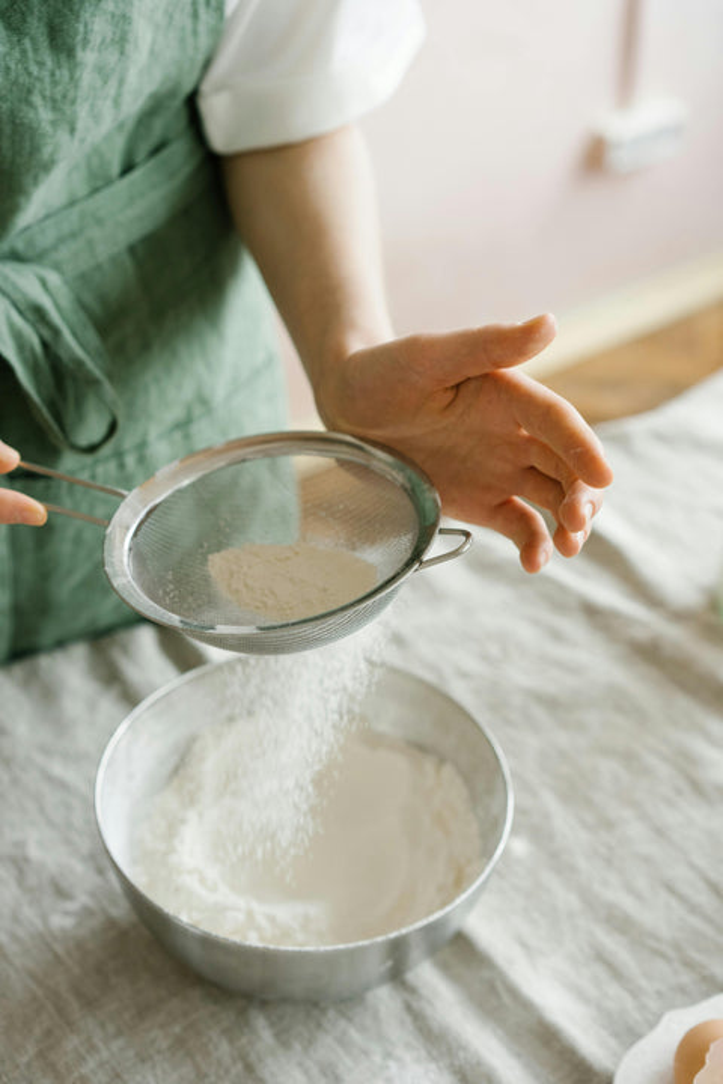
Q1. Can you estimate how wide the bowl rim at (305,949) actually is (inches)? Digits only.
A1. 8.3

Q2. The length of the sieve rim at (258,450) is what (inches)? Digits only.
A2. 7.6

Q3. Which is at a greater distance from the camera, the metal sieve at (268,523) or the bowl rim at (305,949)?
A3. metal sieve

Q4. Looking at this photo, what's the depth of the sieve rim at (258,450) (inches)? Digits only.
A4. 38.0

